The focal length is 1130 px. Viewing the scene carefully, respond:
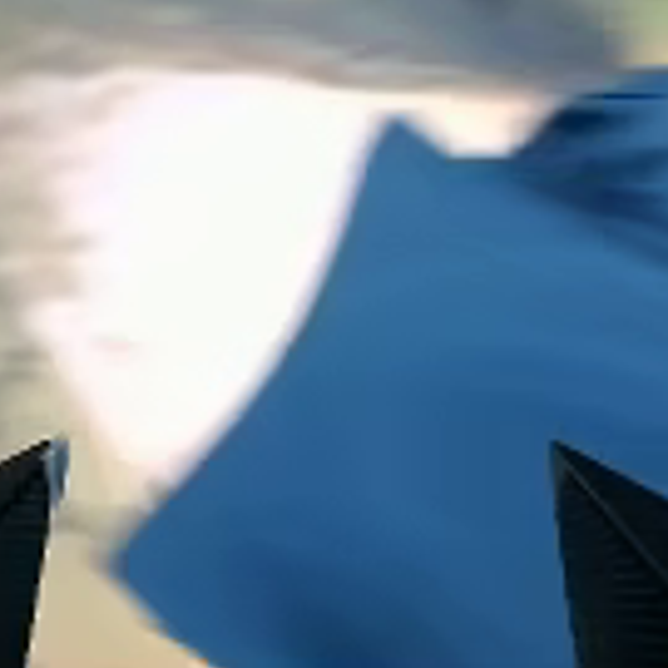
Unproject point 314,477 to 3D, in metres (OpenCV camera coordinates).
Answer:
(-0.007, 0.049, 0.384)

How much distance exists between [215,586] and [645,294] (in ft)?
0.581

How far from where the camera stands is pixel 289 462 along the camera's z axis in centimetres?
38.9

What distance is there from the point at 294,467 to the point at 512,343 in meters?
0.088

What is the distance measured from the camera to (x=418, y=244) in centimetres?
37.4

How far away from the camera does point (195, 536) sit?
404mm

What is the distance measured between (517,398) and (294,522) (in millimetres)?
89

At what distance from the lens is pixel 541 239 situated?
1.164 feet

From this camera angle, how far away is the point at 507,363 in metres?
0.355

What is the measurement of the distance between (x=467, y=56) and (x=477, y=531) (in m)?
0.154

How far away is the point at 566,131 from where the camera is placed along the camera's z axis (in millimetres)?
356

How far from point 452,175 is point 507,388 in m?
0.072

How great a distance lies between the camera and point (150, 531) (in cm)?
41.4

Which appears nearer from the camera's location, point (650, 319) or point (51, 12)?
point (650, 319)

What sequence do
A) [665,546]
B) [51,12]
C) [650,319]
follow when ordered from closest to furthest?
[665,546] → [650,319] → [51,12]

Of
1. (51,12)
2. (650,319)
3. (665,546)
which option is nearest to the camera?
(665,546)

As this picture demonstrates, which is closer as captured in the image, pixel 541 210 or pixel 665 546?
pixel 665 546

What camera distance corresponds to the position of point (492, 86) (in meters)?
0.370

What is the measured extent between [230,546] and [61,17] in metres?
0.229

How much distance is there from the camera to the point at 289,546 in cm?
38.5

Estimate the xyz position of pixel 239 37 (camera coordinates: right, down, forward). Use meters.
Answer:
(-0.035, -0.110, 0.418)

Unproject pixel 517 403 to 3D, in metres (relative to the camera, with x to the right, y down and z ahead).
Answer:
(0.056, 0.021, 0.353)
